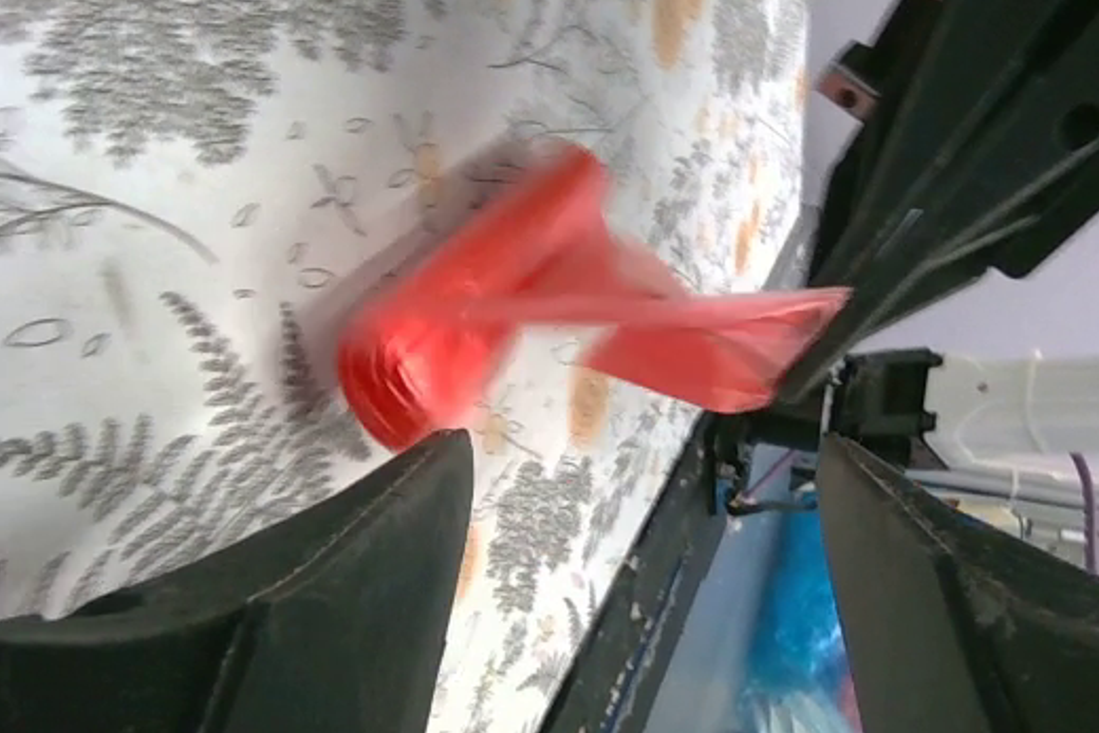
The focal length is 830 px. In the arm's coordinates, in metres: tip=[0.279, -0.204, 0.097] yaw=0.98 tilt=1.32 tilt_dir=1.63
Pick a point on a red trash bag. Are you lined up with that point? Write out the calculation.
Red trash bag: at (468, 296)
Spot straight below the gripper: (284, 406)
Error right in the picture: about 0.026 m
Error up in the picture: about 0.020 m
Picture right, in the arm's axes = (cos(yaw), sin(yaw)) = (cos(0.98), sin(0.98)) = (0.557, 0.830)
Picture up, in the arm's axes = (-sin(yaw), cos(yaw)) = (-0.830, 0.557)
Move = error right * picture right + error up * picture up = 0.026 * (0.557, 0.830) + 0.020 * (-0.830, 0.557) = (-0.002, 0.033) m
Target = tip + move = (0.279, -0.204) + (-0.002, 0.033) = (0.277, -0.171) m
Distance to move = sqrt((-0.002)^2 + 0.033^2) = 0.033 m
Lined up (within 0.02 m)? 0.033 >= 0.02, so no
